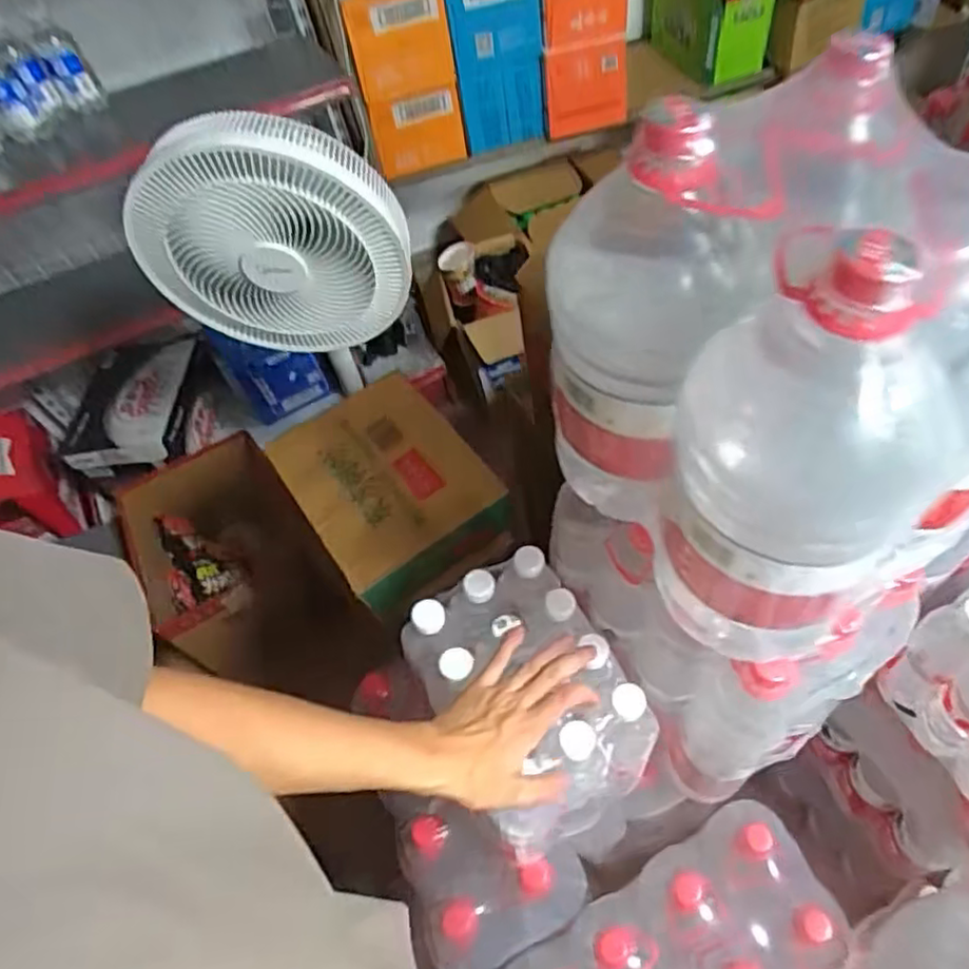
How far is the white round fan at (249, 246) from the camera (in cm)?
92.2
